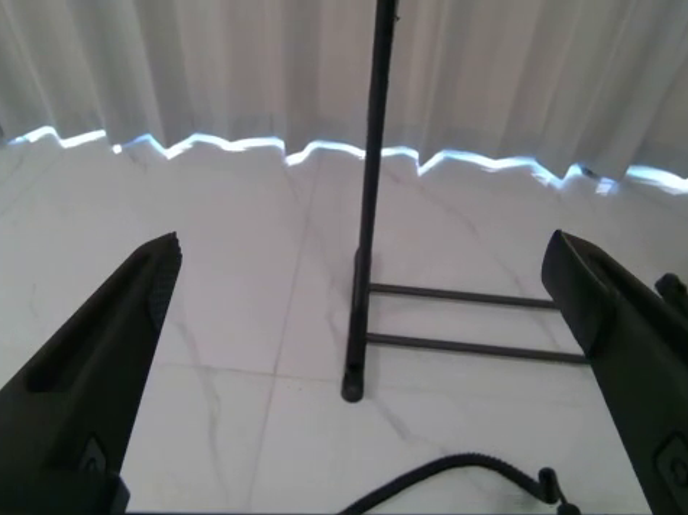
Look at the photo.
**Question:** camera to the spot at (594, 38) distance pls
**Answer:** 124.4 cm

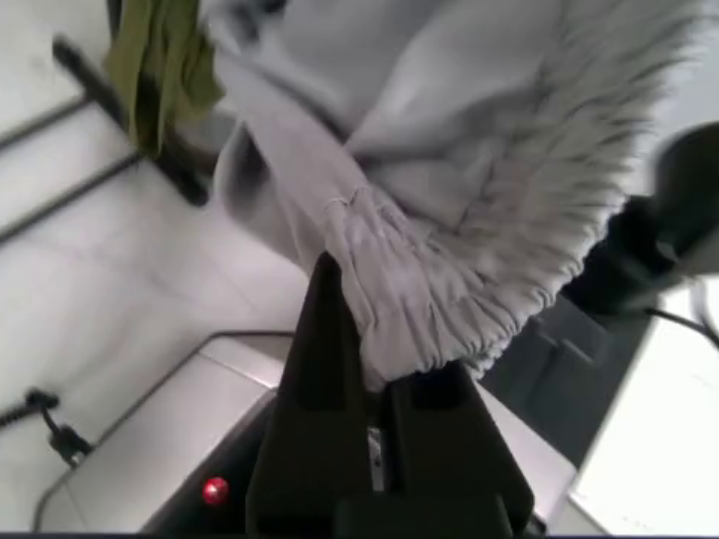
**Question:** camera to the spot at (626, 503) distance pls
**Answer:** 92.2 cm

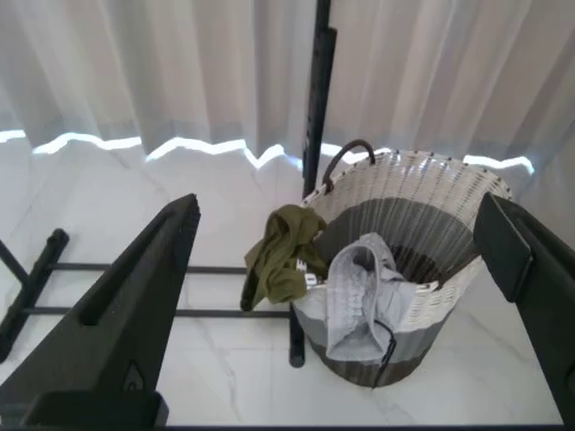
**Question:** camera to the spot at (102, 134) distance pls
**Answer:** 153.8 cm

